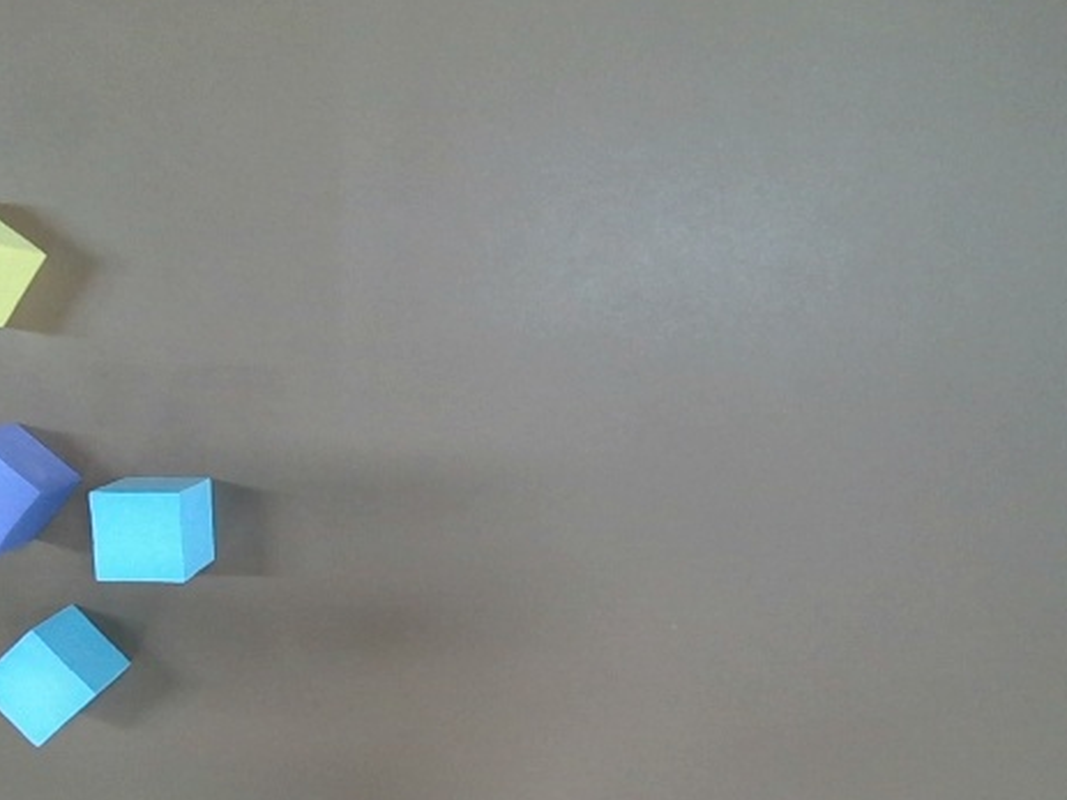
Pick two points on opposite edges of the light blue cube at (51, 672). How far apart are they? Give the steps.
Real size ≈ 5.9 cm
Edges: (22, 641), (83, 707)
Apparent size = sqrt((83 - 22)^2 + (707 - 641)^2) = 90 px
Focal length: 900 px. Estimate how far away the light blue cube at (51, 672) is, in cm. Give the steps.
Depth = focal length * real size / apparent size = 900 * 5.9 / 90 = 59.0 cm
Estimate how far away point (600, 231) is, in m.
0.585
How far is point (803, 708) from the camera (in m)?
0.650
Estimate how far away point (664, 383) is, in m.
0.604
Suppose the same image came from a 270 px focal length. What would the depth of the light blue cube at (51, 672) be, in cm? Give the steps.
Depth = focal length * real size / apparent size = 270 * 5.9 / 90 = 17.7 cm
